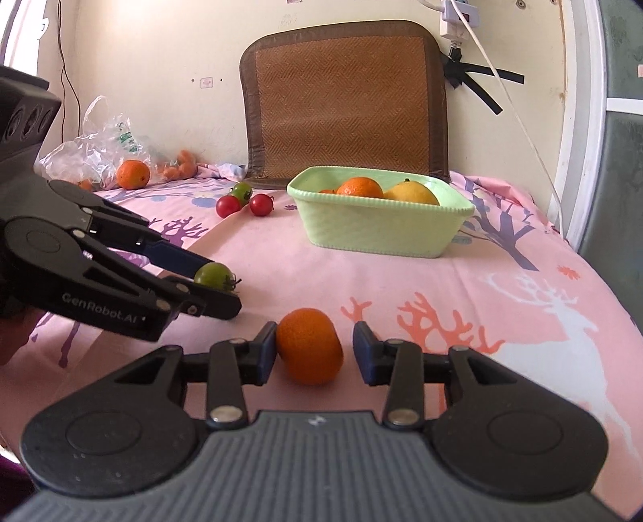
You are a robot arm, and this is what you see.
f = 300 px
* **the point at (161, 298) depth estimate:** 13 cm
* **nearer item, the point at (255, 173) vs the point at (189, 273):** the point at (189, 273)
* **depth of the point at (420, 152):** 49 cm
* **the point at (305, 302) or the point at (232, 267) farther away:** the point at (232, 267)
